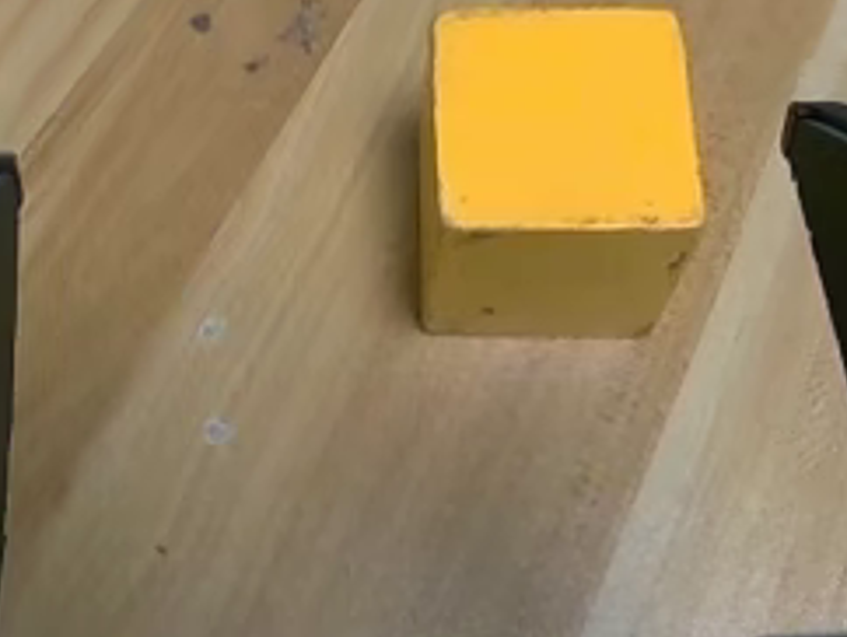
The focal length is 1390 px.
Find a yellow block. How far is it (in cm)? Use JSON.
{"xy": [561, 204], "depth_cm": 20.5}
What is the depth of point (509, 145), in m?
0.211
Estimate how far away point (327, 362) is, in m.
0.234
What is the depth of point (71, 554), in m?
0.216
